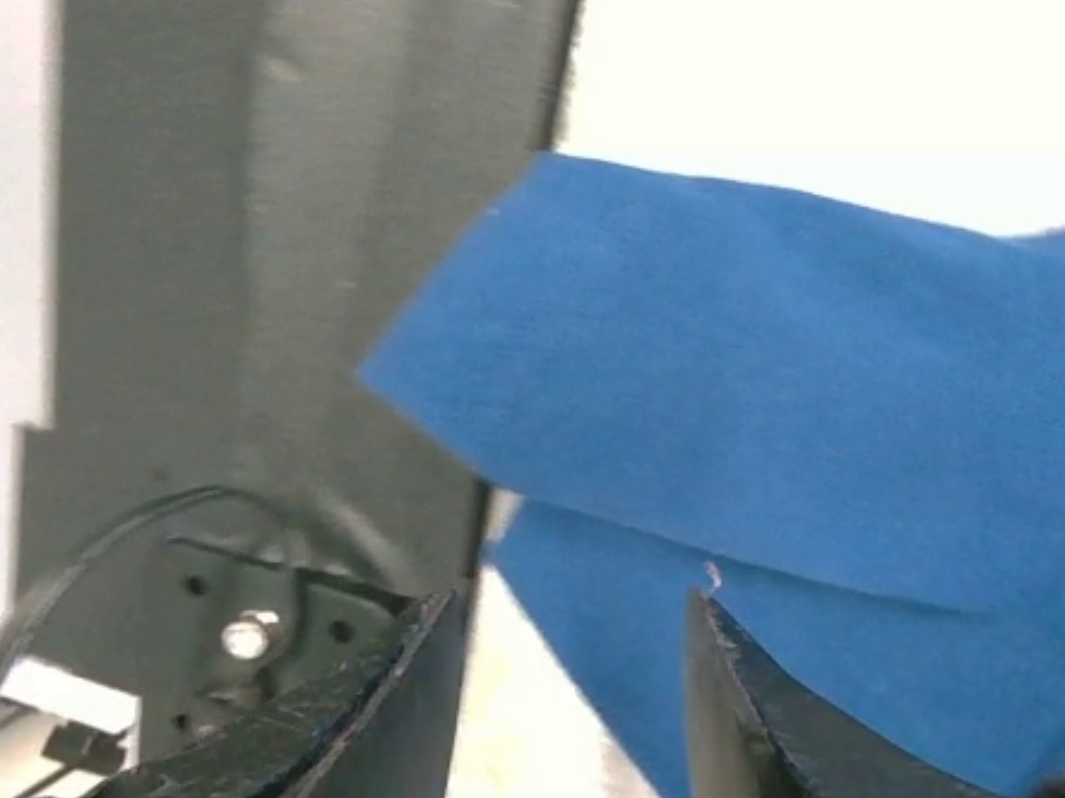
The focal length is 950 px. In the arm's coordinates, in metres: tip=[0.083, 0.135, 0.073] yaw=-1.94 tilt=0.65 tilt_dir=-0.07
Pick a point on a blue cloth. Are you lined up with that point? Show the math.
Blue cloth: pixel (1010, 486)
Going straight down, the gripper lands at: (633, 523)
Offset right in the image ≈ 0.070 m
Offset up in the image ≈ 0.015 m
Image right, in the arm's axes = (cos(yaw), sin(yaw)) = (cos(-1.94), sin(-1.94)) = (-0.361, -0.933)
Image up, in the arm's axes = (-sin(yaw), cos(yaw)) = (0.933, -0.361)
Move = offset right × image right + offset up × image up = 0.070 × (-0.361, -0.933) + 0.015 × (0.933, -0.361) = (-0.011, -0.071) m
New position = tip + move = (0.083, 0.135) + (-0.011, -0.071) = (0.072, 0.064) m
Distance to move = √((-0.011)² + (-0.071)²) = 0.072 m
Lined up (within 0.02 m)? 0.072 ≥ 0.02, so no
